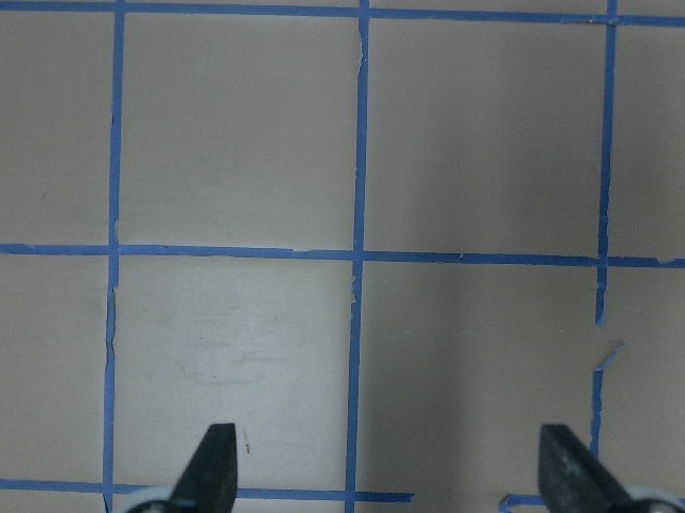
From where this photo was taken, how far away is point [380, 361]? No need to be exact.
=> 49 cm
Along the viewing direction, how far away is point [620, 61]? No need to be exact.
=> 49 cm
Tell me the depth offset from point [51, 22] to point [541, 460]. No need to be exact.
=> -34 cm
